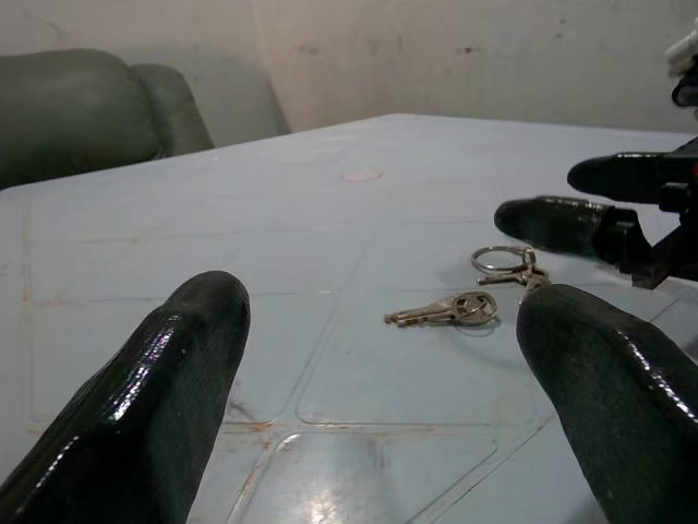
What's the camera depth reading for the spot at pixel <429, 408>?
194 mm.
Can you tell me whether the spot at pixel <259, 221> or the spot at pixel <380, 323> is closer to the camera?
The spot at pixel <380, 323>.
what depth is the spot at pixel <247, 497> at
164 mm.
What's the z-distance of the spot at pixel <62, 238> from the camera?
450 mm.
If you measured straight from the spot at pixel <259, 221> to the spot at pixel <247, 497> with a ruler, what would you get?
310 mm.
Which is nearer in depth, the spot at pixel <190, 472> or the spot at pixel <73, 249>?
The spot at pixel <190, 472>.
